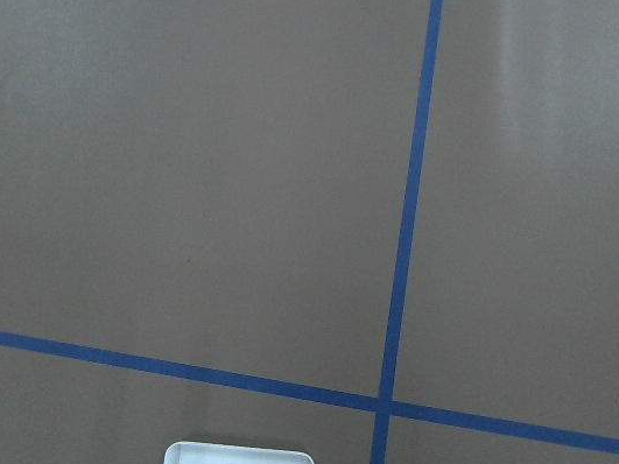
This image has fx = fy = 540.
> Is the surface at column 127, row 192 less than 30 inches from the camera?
yes
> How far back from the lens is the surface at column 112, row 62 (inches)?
18.3 inches
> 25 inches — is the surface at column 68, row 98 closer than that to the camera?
yes
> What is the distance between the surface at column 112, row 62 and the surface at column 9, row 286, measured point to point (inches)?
8.0 inches
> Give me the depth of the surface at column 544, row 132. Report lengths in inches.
16.8 inches
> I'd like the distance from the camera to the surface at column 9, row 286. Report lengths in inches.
16.7 inches
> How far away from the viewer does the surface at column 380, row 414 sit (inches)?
15.3 inches
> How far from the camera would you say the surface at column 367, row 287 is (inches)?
16.1 inches
